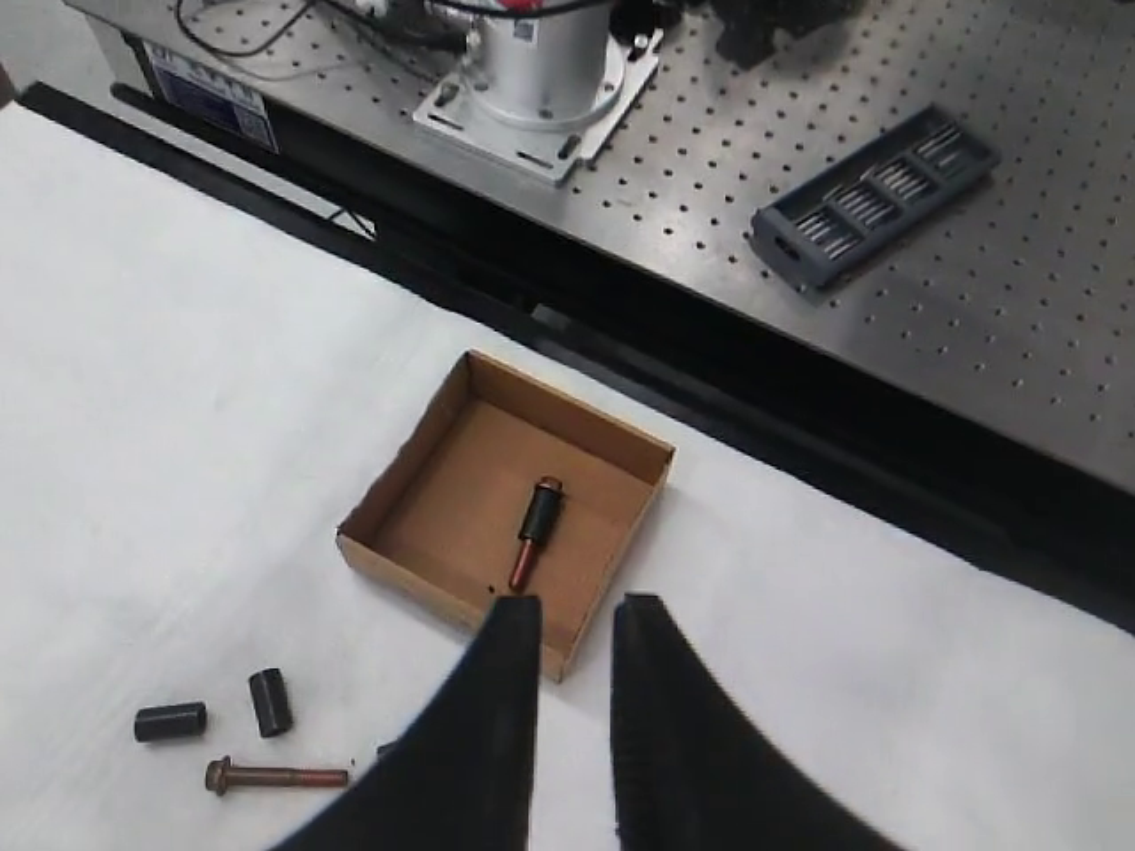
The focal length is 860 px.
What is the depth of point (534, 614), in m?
0.10
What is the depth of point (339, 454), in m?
0.57
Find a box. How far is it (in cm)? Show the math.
Location: (414, 573)
Opposite edges: (444, 619), (560, 392)
Apparent size = √((560 - 444)² + (619 - 392)²) = 255 px
True size ≈ 15.2 cm
Distance from the camera = focal length · true size / apparent size = 860 · 15.2 / 255 = 51.3 cm
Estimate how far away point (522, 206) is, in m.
0.60
